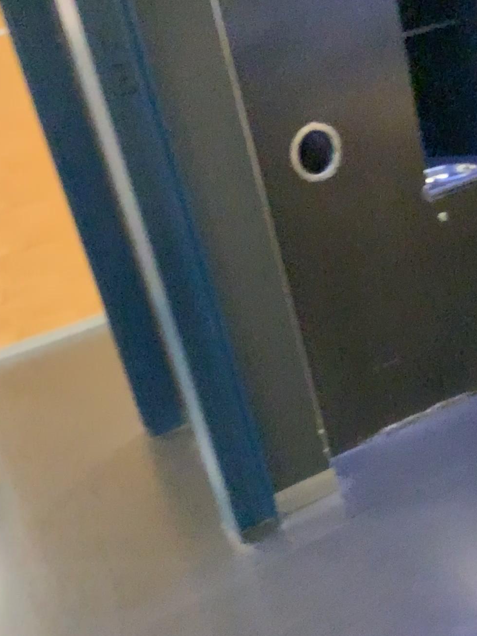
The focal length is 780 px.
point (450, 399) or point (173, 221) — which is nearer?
point (173, 221)

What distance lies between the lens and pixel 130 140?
2224 millimetres

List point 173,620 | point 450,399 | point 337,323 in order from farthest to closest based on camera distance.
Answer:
1. point 450,399
2. point 337,323
3. point 173,620

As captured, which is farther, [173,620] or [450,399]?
[450,399]

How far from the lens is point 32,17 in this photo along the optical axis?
9.99ft

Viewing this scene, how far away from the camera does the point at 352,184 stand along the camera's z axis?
276 cm

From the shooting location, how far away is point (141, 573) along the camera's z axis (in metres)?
2.52

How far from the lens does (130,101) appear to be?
7.24 ft

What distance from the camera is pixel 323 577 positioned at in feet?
7.38

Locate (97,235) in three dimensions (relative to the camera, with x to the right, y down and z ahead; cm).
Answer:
(-60, -35, 335)

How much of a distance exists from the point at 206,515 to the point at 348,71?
1.62 meters

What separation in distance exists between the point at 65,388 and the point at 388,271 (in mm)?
2383

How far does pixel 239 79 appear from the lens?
2526mm

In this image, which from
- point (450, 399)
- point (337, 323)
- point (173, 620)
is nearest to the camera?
point (173, 620)

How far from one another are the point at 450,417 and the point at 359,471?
0.47m

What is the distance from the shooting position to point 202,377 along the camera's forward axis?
8.02 ft

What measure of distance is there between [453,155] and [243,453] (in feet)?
5.28

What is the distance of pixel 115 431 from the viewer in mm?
3742

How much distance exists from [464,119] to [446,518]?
1.75 metres

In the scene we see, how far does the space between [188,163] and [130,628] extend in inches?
54.2

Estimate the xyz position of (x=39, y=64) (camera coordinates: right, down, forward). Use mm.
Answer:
(-782, -995, 3144)

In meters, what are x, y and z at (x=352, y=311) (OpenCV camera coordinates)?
(0.42, -0.02, 2.85)
